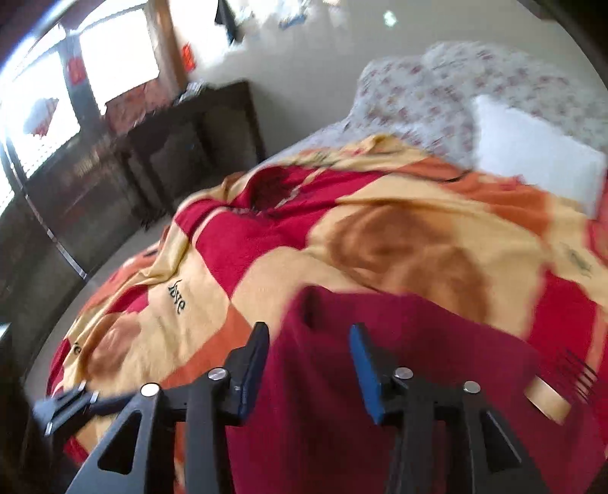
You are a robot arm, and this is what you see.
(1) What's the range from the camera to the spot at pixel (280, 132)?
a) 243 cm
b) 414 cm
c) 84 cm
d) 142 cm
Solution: d
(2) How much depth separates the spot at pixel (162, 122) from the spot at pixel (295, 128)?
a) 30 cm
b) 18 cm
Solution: a
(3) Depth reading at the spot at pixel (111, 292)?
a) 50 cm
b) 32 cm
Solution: b
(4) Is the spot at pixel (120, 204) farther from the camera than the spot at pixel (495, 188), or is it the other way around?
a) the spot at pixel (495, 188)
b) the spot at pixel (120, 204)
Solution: b
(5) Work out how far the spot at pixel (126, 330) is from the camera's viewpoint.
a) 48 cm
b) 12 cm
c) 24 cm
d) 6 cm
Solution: c
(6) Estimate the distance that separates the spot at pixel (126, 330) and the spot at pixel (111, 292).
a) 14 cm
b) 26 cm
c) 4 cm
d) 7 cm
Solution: a
